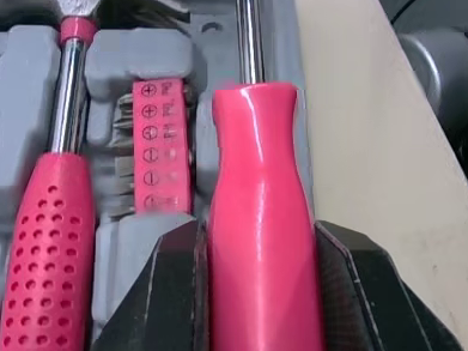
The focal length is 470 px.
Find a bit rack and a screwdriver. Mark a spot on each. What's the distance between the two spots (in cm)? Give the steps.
Bit rack: pixel (153, 158), depth ≈ 13.1 cm
Screwdriver: pixel (263, 314), depth ≈ 7.7 cm
Difference across the image ≈ 4.5 cm
Depth difference = 13.1 − 7.7 = 5.4 cm
Distance = √(difference across the image² + depth difference²) = √(4.5² + 5.4²) = 7.0 cm
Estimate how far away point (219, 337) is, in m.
0.08
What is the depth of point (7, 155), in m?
0.13
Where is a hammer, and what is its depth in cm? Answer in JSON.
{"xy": [54, 292], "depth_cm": 11.2}
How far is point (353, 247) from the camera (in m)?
0.08
